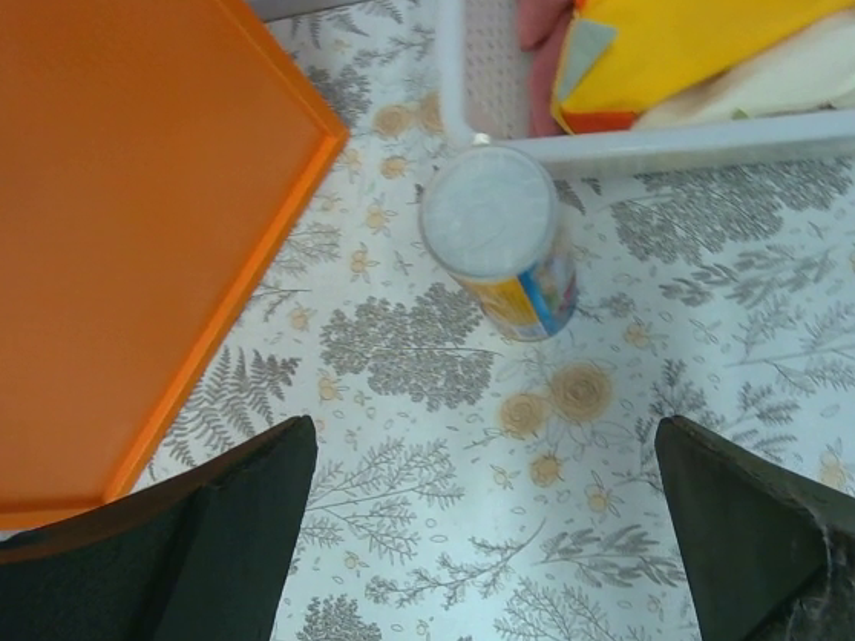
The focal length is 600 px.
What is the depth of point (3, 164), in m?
0.28
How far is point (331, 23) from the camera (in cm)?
49.2
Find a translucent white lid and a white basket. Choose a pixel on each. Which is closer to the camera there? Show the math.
Translucent white lid: pixel (489, 209), depth ≈ 27.5 cm
White basket: pixel (481, 62), depth ≈ 36.1 cm
Comparison: 27.5 < 36.1
Answer: translucent white lid
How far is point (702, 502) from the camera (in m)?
0.12
